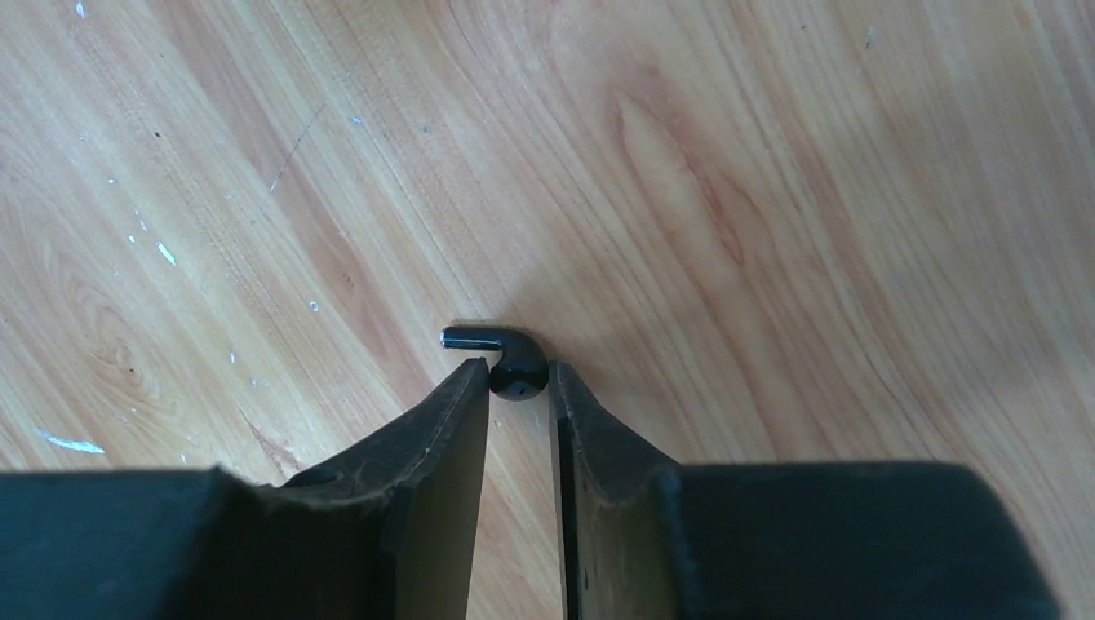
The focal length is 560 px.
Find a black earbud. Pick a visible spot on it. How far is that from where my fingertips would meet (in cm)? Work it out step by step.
Where the fingertips would meet: pixel (519, 374), depth: about 14.9 cm
Black earbud: pixel (518, 373), depth: about 14.5 cm
Forward = object depth - fingertip depth = 14.5 - 14.9 = -0.4 cm
Right of the fingertips: about 0.0 cm
Down from the fingertips: about 0.0 cm
Total distance = sqrt(forward^2 + right^2 + down^2) = sqrt((-0.4)^2 + 0.0^2 + 0.0^2) = 0.4 cm
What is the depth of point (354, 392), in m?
0.172
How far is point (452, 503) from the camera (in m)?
0.093
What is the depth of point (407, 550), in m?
0.064
